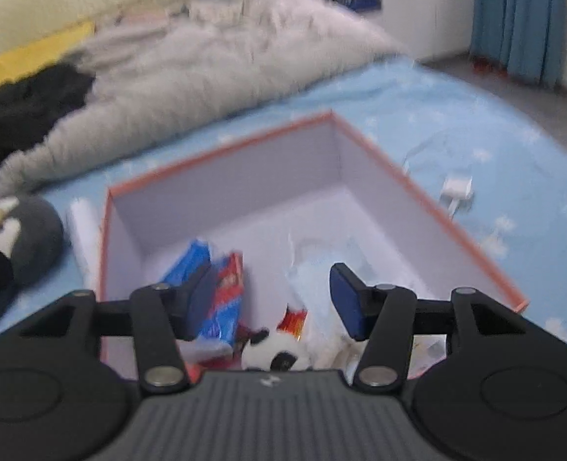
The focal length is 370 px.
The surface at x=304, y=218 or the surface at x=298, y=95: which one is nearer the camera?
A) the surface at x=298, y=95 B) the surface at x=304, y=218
B) the surface at x=304, y=218
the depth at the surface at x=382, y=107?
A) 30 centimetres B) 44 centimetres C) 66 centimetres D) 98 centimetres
C) 66 centimetres
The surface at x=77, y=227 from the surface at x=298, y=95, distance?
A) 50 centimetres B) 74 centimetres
A) 50 centimetres
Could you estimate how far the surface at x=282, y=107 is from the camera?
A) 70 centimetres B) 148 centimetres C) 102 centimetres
A) 70 centimetres
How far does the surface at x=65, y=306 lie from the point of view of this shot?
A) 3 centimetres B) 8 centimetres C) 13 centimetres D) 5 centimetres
B) 8 centimetres
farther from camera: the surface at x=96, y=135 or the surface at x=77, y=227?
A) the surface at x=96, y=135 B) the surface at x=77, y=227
A) the surface at x=96, y=135
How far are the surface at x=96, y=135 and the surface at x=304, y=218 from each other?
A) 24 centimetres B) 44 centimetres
B) 44 centimetres
